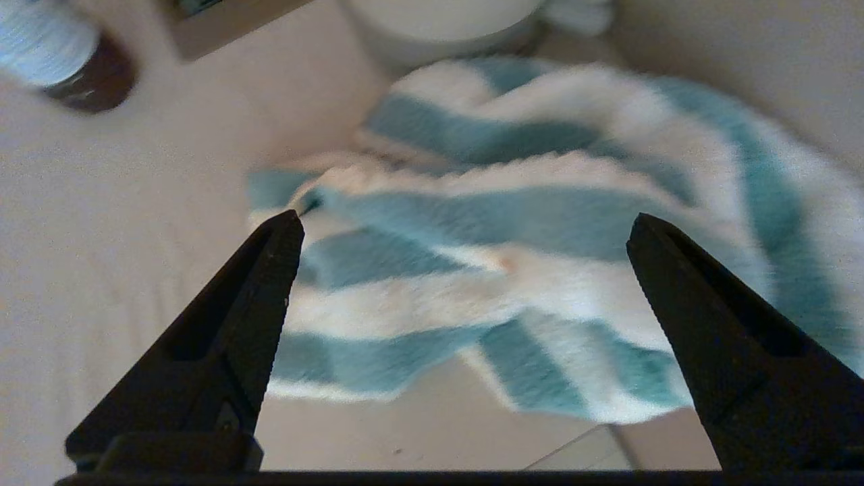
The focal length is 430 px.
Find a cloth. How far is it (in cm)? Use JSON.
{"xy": [514, 222], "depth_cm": 19.8}
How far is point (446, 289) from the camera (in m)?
0.232
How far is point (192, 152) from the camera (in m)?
0.311
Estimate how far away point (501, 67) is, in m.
0.255
